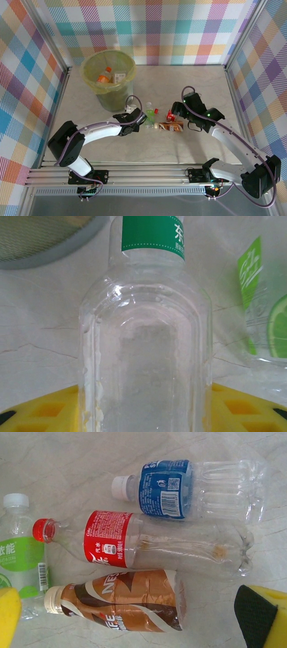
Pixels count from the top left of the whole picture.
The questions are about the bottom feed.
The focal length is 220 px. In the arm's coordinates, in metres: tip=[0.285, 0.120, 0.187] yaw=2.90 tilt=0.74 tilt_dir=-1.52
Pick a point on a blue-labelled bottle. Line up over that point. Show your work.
Blue-labelled bottle: at (193, 490)
Going straight down, the gripper lands at: (159, 582)
Error right in the picture ~ 0.038 m
Error up in the picture ~ 0.085 m
Picture right, in the arm's axes = (cos(yaw), sin(yaw)) = (cos(2.90), sin(2.90)) = (-0.971, 0.239)
Picture up, in the arm's axes = (-sin(yaw), cos(yaw)) = (-0.239, -0.971)
Move = error right * picture right + error up * picture up = 0.038 * (-0.971, 0.239) + 0.085 * (-0.239, -0.971) = (-0.057, -0.073) m
Goal = tip + move = (0.285, 0.120) + (-0.057, -0.073) = (0.228, 0.047) m
Distance to move = sqrt((-0.057)**2 + (-0.073)**2) = 0.093 m
Already lined up (within 0.02 m)? 0.093 >= 0.02, so no
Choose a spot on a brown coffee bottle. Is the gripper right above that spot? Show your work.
Brown coffee bottle: at (121, 601)
Going straight down, the gripper lands at: (159, 582)
Error right in the picture ~ -0.037 m
Error up in the picture ~ -0.018 m
Picture right, in the arm's axes = (cos(yaw), sin(yaw)) = (cos(2.90), sin(2.90)) = (-0.971, 0.239)
Picture up, in the arm's axes = (-sin(yaw), cos(yaw)) = (-0.239, -0.971)
Move = error right * picture right + error up * picture up = -0.037 * (-0.971, 0.239) + (-0.018) * (-0.239, -0.971) = (0.040, 0.009) m
Goal = tip + move = (0.285, 0.120) + (0.040, 0.009) = (0.325, 0.129) m
Distance to move = sqrt(0.040**2 + 0.009**2) = 0.041 m
Lined up (within 0.02 m)? 0.041 >= 0.02, so no
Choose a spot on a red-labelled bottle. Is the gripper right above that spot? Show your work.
Red-labelled bottle: at (160, 545)
Going straight down, the gripper lands at: (159, 582)
Error right in the picture ~ 0.000 m
Error up in the picture ~ 0.037 m
Picture right, in the arm's axes = (cos(yaw), sin(yaw)) = (cos(2.90), sin(2.90)) = (-0.971, 0.239)
Picture up, in the arm's axes = (-sin(yaw), cos(yaw)) = (-0.239, -0.971)
Move = error right * picture right + error up * picture up = 0.000 * (-0.971, 0.239) + 0.037 * (-0.239, -0.971) = (-0.009, -0.036) m
Goal = tip + move = (0.285, 0.120) + (-0.009, -0.036) = (0.276, 0.084) m
Distance to move = sqrt((-0.009)**2 + (-0.036)**2) = 0.037 m
Lined up (within 0.02 m)? 0.037 >= 0.02, so no
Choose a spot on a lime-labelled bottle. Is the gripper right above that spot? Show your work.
Lime-labelled bottle: at (17, 559)
Going straight down, the gripper lands at: (159, 582)
Error right in the picture ~ -0.166 m
Error up in the picture ~ 0.024 m
Picture right, in the arm's axes = (cos(yaw), sin(yaw)) = (cos(2.90), sin(2.90)) = (-0.971, 0.239)
Picture up, in the arm's axes = (-sin(yaw), cos(yaw)) = (-0.239, -0.971)
Move = error right * picture right + error up * picture up = -0.166 * (-0.971, 0.239) + 0.024 * (-0.239, -0.971) = (0.155, -0.063) m
Goal = tip + move = (0.285, 0.120) + (0.155, -0.063) = (0.440, 0.057) m
Distance to move = sqrt(0.155**2 + (-0.063)**2) = 0.167 m
Lined up (within 0.02 m)? 0.167 >= 0.02, so no
